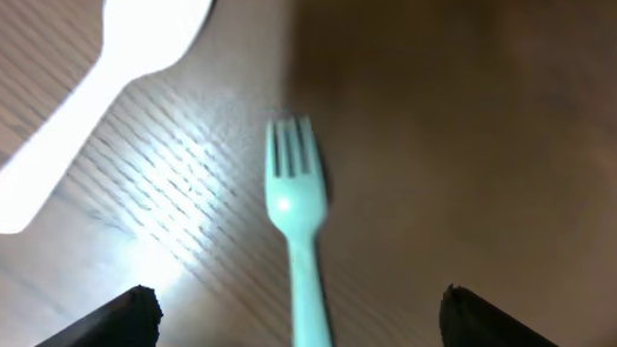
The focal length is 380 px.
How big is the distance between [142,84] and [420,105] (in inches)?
4.63

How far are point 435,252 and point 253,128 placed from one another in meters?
0.108

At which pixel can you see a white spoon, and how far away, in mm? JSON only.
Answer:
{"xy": [93, 91], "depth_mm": 157}

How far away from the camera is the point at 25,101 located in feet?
0.519

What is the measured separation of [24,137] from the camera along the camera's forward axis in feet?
0.538

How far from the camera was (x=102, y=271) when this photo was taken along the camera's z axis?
19.1cm

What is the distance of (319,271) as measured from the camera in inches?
7.62

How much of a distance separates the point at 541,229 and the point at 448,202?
0.050m

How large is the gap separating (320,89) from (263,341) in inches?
5.53

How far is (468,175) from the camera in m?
0.177

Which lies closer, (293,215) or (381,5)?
(381,5)

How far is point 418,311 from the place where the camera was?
20.5 centimetres

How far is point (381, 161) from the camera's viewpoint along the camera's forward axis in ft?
0.569

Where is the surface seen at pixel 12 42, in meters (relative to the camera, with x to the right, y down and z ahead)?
(-0.121, -0.053, 0.150)

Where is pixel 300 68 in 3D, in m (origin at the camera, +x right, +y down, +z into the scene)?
(-0.004, -0.043, 0.157)

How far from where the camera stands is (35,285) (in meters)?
0.193

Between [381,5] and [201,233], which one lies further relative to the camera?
[201,233]
